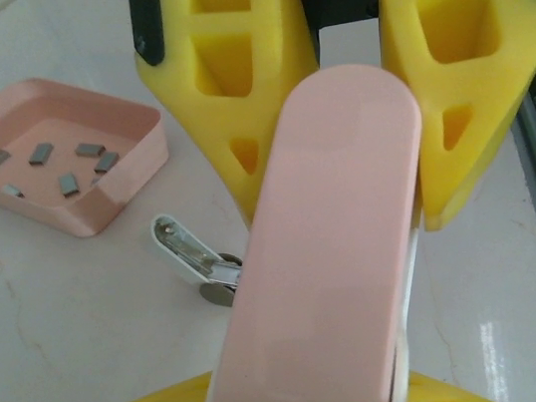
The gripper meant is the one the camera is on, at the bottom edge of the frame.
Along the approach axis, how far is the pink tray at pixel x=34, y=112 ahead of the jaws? About 34.7 centimetres along the axis.
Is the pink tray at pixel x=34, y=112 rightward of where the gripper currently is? nope
